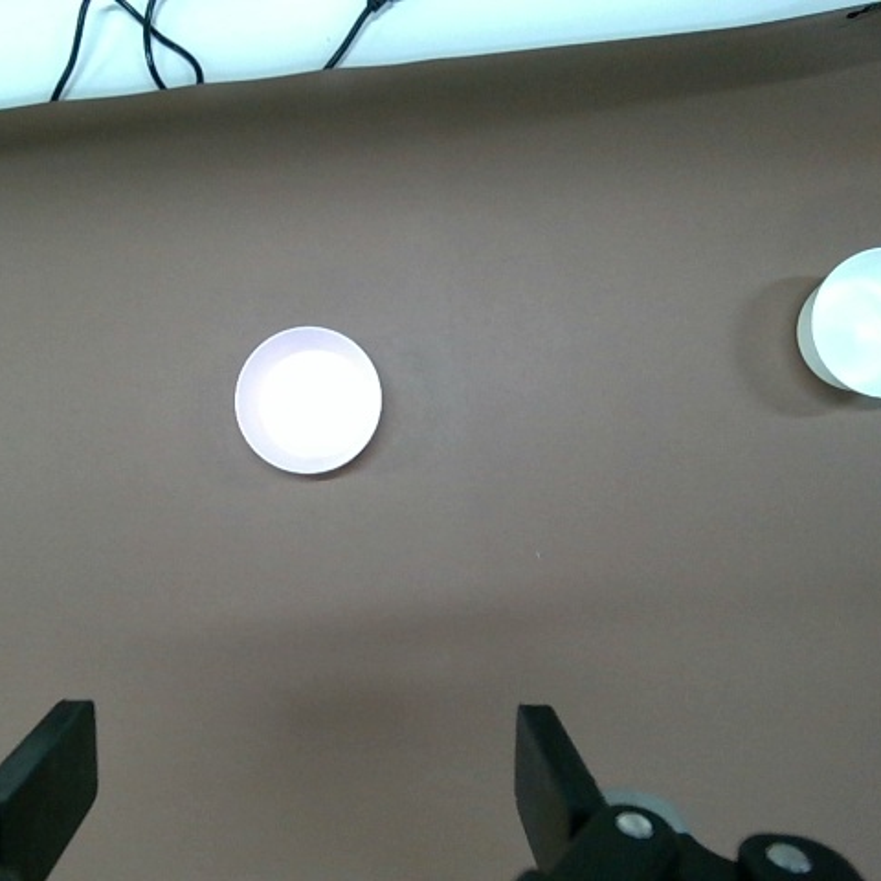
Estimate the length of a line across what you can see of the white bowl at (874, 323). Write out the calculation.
Physical size ~ 11.4 cm
Edges: (865, 250), (865, 395)
Size in the image = 395 - 250 = 145 px
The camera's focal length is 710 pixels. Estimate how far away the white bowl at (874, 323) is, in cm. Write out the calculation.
Distance = focal length * physical size / size in the image = 710 * 11.4 / 145 = 55.8 cm
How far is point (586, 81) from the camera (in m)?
0.607
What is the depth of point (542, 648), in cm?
59.7
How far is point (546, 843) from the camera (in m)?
0.123
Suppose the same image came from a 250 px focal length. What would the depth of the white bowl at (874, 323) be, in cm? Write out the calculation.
Distance = focal length * physical size / size in the image = 250 * 11.4 / 145 = 19.7 cm
